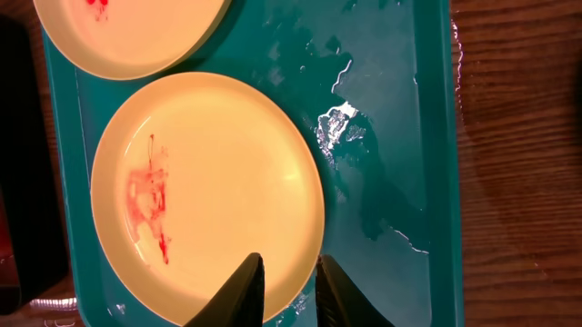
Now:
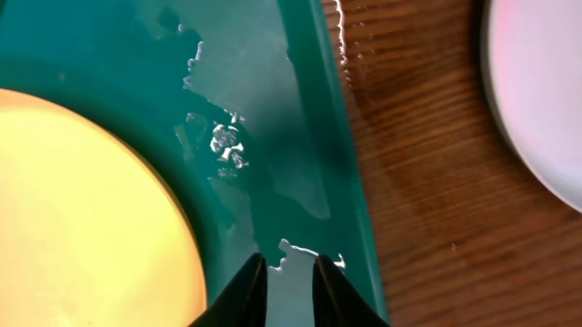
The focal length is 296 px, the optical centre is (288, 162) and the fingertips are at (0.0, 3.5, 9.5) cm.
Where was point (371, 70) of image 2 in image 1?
[480, 98]
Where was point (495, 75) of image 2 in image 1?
out of view
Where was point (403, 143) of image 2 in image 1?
[499, 160]
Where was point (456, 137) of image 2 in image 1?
[551, 163]
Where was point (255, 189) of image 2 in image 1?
[370, 173]
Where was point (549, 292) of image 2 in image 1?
out of view
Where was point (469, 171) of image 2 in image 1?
[560, 194]
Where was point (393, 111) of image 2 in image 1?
[494, 132]
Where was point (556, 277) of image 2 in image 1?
out of view
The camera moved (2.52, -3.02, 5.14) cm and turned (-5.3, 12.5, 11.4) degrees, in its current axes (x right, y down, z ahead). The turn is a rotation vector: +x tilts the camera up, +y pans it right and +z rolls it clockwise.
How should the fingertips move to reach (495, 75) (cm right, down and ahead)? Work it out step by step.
Match in image 1: out of view, so can't triangulate
Depth by eye ≈ 12.7 cm
Right of the camera = (x − centre x) × depth / focal length = (495 − 288) × 12.7 / 296 = 8.9 cm
Down from the camera = (y − centre y) × depth / focal length = (75 − 162) × 12.7 / 296 = -3.7 cm
From the fingertips = (right, down, depth) − fingertips = (8.9, -3.7, 12.7) − (0.0, 3.5, 9.5) = (8.9, -7.2, 3.2) cm
Between the fingers? no
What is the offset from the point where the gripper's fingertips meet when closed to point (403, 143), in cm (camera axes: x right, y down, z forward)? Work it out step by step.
Match in image 1: (499, 160)
Lens distortion: small
Corrected for the turn = (499, 160) rotated by (5.3, -12.5, -11.4) degrees = (409, 103)
Parallax in y = 103 − 143 = -40 px
Pixels from centre = 103 − 162 = -59 px
Depth = (focal length × move down − pixels from centre × move ahead) / parallax = (296 × (-3.02) − (-59) × 5.14) / (-40) = (-893.92 − (-303.26)) / (-40) = -590.66 / (-40) = 14.8 cm
Right of the camera = (x − centre x) × depth / focal length = (403 − 288) × 14.8 / 296 = 5.8 cm
Down from the camera = (y − centre y) × depth / focal length = (143 − 162) × 14.8 / 296 = -0.9 cm
From the fingertips = (right, down, depth) − fingertips = (5.8, -0.9, 14.8) − (0.0, 3.5, 9.5) = (5.8, -4.4, 5.3) cm
Between the fingers? no
